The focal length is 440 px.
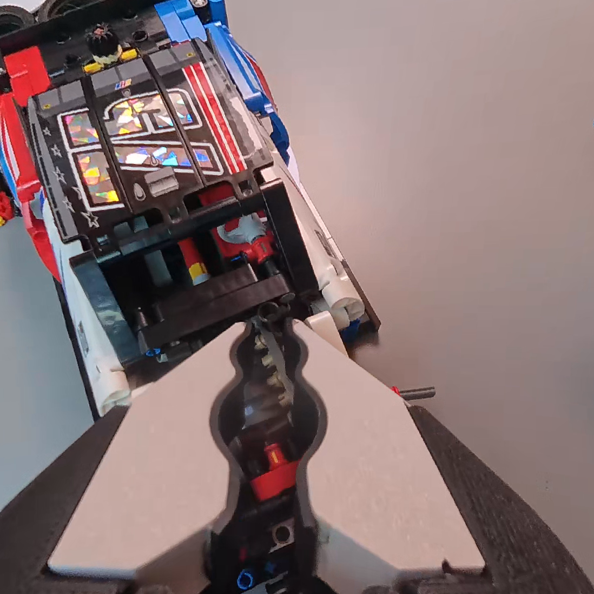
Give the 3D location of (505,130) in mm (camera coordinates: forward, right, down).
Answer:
(250, 106, -81)

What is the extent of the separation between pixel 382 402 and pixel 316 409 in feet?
0.05

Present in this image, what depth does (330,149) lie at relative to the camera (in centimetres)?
24.5

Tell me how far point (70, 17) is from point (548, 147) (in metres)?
0.23

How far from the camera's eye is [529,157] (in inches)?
9.47

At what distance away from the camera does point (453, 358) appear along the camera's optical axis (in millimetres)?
189

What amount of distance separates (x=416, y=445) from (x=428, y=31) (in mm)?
274

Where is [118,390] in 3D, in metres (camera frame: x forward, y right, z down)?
(0.135, -0.058, 0.032)

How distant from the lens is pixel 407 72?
10.64 inches

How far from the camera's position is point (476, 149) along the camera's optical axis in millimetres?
244

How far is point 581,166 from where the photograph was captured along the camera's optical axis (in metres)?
0.24

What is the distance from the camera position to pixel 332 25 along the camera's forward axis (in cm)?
29.0

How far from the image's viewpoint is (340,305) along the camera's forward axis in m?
0.16

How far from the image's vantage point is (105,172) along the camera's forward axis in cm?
14.5

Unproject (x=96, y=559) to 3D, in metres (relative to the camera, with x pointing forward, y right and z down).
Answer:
(0.058, -0.030, 0.039)
